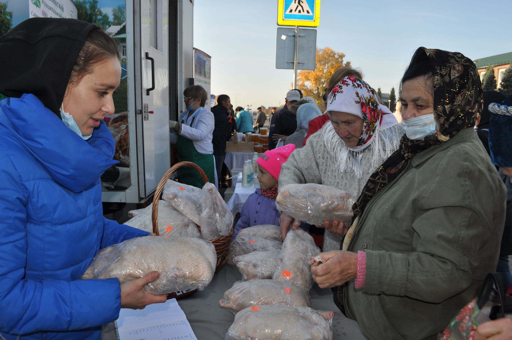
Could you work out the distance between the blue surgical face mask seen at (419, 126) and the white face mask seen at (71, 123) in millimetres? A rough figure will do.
948
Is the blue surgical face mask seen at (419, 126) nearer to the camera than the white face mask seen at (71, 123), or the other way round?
white face mask
